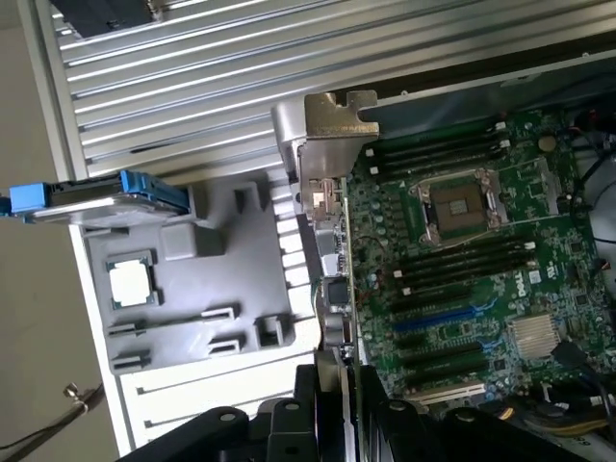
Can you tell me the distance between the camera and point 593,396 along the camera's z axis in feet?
1.280

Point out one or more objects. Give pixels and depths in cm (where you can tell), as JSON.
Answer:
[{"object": "gpu", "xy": [332, 242]}, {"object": "grey parts tray", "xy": [207, 290], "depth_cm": 44.1}, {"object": "green motherboard", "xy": [472, 279], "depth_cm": 42.0}, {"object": "processor chip", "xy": [130, 281], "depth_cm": 42.8}]

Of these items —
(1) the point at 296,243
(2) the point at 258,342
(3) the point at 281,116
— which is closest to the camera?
(3) the point at 281,116

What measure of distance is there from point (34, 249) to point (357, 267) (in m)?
1.285

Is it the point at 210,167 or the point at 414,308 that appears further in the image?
the point at 210,167

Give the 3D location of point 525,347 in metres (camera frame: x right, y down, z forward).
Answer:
(0.240, 0.124, 0.413)

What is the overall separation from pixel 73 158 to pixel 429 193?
42.0cm

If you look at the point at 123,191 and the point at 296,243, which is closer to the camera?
the point at 123,191

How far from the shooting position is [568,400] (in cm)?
40.1

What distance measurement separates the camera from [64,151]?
0.452 metres

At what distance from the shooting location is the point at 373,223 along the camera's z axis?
1.397 ft

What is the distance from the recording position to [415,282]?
42.1 centimetres

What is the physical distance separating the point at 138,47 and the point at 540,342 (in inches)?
22.76

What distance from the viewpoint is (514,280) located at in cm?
42.2

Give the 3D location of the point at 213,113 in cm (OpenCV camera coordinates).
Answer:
(-11.3, -14.7, 45.3)

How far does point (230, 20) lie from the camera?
1.503 feet

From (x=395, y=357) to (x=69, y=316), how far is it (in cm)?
122.0

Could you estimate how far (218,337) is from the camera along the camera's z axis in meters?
0.434
